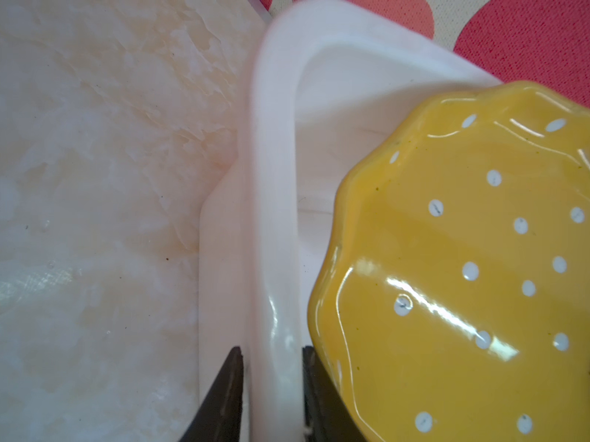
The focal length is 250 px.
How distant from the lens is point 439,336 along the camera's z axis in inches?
5.29

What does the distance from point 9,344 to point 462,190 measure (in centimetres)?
27.8

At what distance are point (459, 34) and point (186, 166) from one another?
0.318 meters

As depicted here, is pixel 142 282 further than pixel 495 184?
Yes

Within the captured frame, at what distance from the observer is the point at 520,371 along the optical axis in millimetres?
144

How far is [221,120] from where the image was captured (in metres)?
0.244

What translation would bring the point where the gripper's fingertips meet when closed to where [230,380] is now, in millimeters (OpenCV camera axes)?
(-11, -4, -22)

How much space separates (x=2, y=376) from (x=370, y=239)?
229mm

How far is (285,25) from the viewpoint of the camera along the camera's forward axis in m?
0.080

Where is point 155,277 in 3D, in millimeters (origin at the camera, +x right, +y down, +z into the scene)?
(-115, 43, 194)

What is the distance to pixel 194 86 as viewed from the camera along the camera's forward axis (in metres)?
0.229

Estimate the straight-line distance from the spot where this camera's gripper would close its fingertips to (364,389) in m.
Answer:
0.060

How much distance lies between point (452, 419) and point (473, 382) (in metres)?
0.021

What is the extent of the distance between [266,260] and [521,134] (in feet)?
0.520

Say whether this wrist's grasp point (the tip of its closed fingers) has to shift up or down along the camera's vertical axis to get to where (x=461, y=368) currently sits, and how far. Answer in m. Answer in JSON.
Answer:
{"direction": "down", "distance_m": 0.022}

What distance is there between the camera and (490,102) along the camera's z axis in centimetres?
13.2

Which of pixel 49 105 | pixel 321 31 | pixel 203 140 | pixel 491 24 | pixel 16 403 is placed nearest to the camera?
pixel 321 31

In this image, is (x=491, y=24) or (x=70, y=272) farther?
(x=491, y=24)

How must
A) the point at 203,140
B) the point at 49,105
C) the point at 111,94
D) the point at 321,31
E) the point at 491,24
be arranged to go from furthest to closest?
the point at 491,24
the point at 203,140
the point at 111,94
the point at 49,105
the point at 321,31

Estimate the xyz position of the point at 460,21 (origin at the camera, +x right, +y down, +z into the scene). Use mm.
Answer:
(172, -196, 272)

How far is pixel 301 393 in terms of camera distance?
0.076m

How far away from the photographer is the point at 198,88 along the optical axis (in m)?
0.231

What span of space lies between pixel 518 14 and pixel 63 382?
480 millimetres

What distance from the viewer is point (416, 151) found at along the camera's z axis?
12.8 cm

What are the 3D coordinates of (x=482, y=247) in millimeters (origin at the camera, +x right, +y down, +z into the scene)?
(98, 13, 140)

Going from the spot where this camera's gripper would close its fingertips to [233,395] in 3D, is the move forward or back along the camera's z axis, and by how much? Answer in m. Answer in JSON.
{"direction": "back", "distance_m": 0.025}

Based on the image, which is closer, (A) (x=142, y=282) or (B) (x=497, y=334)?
(B) (x=497, y=334)
